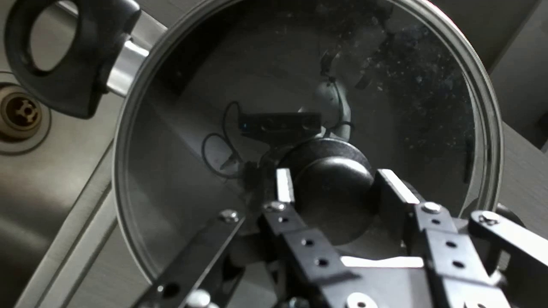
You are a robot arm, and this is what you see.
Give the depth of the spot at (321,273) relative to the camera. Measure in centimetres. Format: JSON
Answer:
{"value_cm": 8.4}
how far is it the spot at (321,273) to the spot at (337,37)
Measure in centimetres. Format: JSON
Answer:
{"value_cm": 15.9}
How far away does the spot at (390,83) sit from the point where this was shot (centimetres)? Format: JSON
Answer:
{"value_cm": 20.8}
